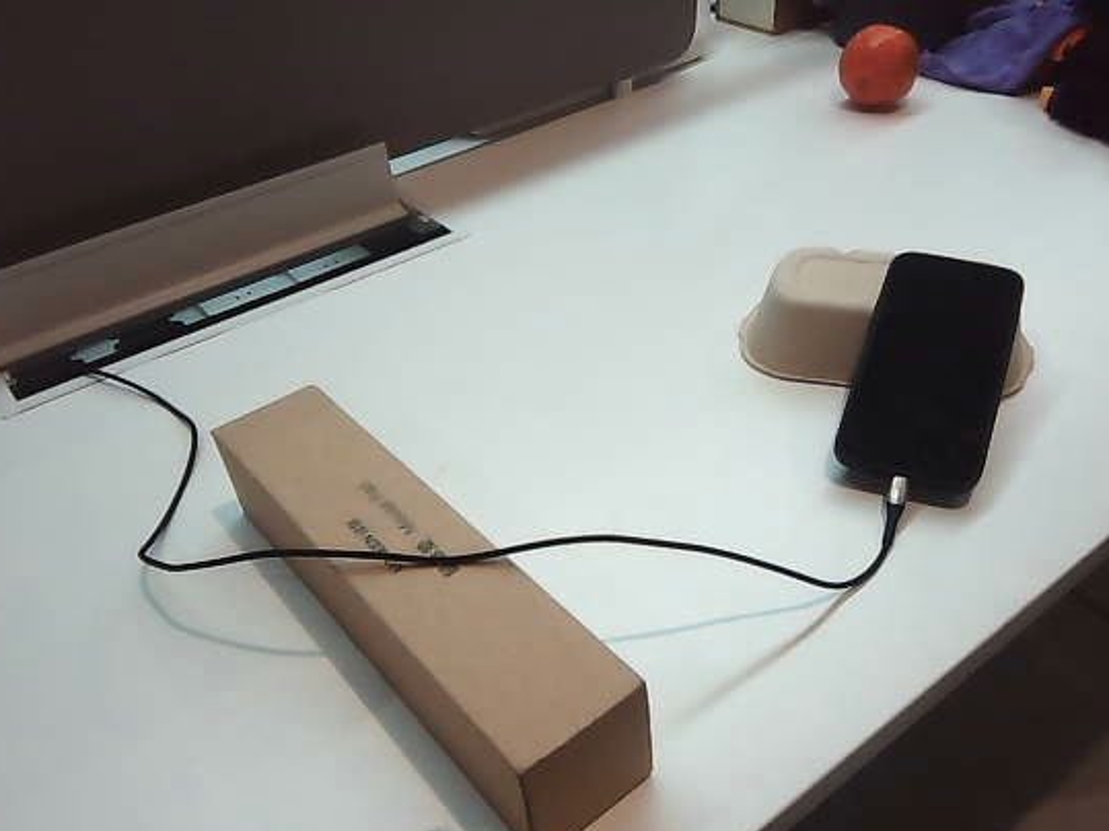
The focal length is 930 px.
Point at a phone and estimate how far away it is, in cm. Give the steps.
Position in the image: (933, 365)
Edges: (859, 359), (1000, 393)
Span in pixels = √((1000 - 859)² + (393 - 359)²) = 145 px
Physical span ≈ 8.1 cm
Depth = focal length · physical span / span in pixels = 930 · 8.1 / 145 = 52.0 cm
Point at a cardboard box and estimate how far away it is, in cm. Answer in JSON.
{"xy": [521, 694], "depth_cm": 37.6}
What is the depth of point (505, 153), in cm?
95.3
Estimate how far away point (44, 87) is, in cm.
68.7
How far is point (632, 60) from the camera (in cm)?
102.2
